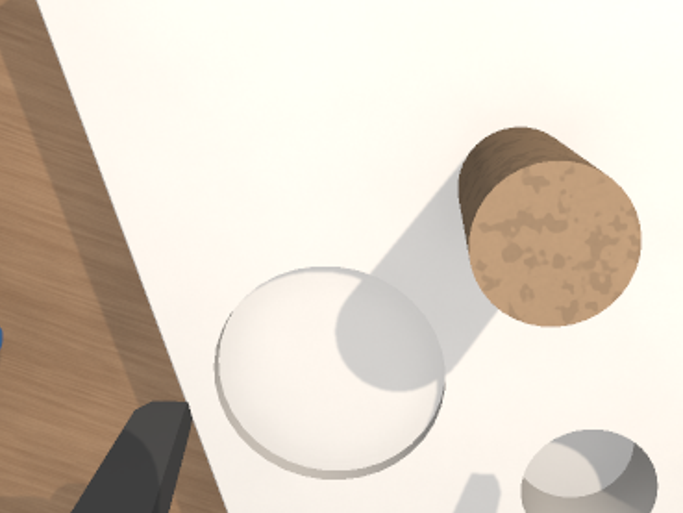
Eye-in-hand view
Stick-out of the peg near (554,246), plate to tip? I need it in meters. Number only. 0.05
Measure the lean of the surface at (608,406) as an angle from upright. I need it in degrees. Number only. 90
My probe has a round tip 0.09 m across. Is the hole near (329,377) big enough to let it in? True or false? False.
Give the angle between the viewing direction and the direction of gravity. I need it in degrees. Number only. 17
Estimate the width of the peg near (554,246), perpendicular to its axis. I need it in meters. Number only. 0.03
